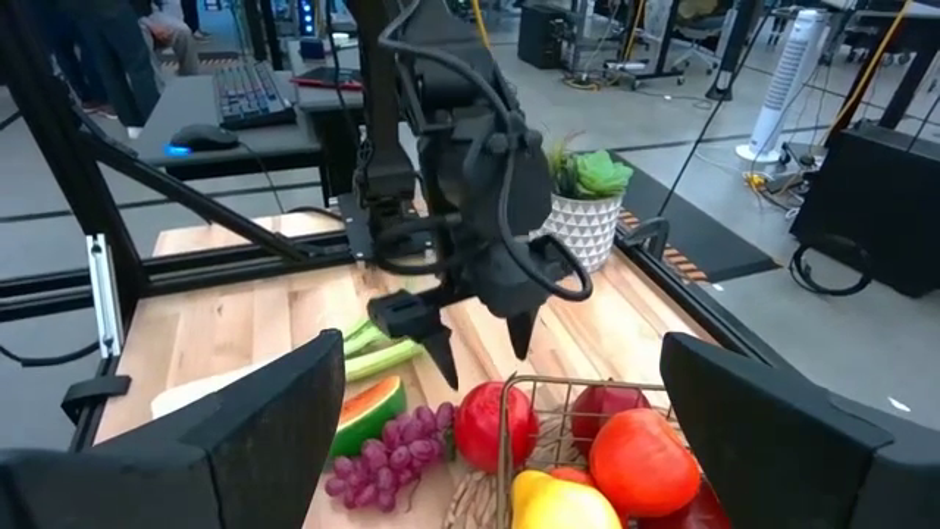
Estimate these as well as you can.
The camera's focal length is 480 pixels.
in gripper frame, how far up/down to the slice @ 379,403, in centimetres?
Down 23.6 centimetres
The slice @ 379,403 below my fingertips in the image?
Yes
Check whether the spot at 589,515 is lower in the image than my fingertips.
Yes
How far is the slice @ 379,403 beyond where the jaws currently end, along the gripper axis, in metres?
Around 0.299 metres
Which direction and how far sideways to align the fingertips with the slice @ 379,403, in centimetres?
Left 9.7 centimetres
